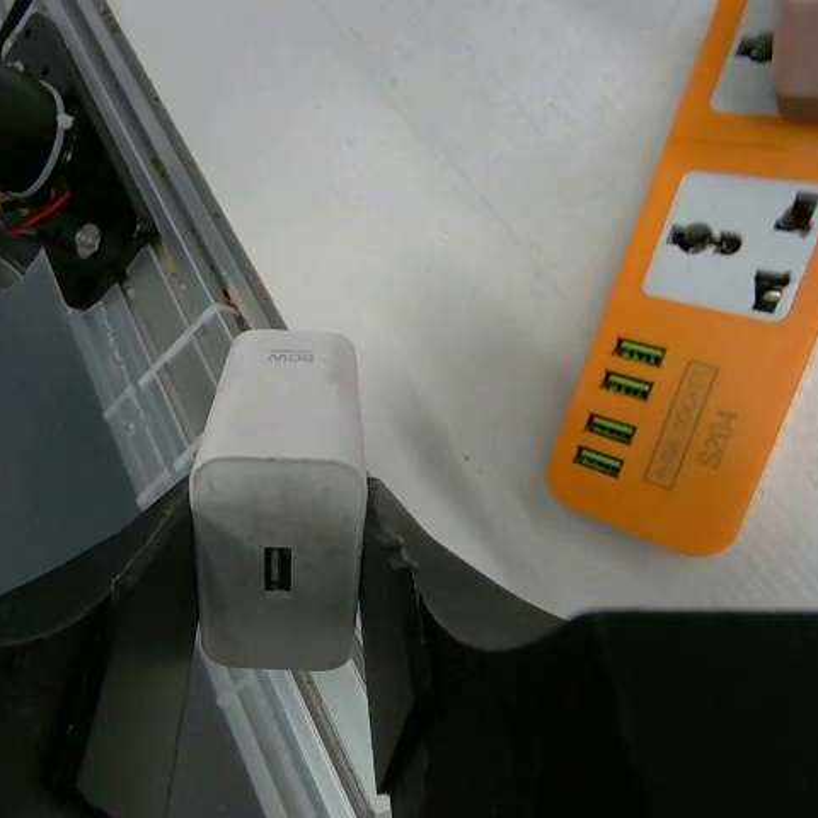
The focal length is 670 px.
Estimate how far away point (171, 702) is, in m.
0.106
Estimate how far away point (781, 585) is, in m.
0.179
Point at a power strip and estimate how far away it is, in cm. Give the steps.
Location: (742, 246)
Edge pixels: (636, 533), (788, 121)
Size in the image = sqrt((788 - 636)**2 + (533 - 121)**2) = 439 px
Physical size ~ 10.8 cm
Depth = focal length * physical size / size in the image = 670 * 10.8 / 439 = 16.5 cm
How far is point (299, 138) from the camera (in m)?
0.290
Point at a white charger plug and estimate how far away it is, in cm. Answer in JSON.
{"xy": [280, 481], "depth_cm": 11.8}
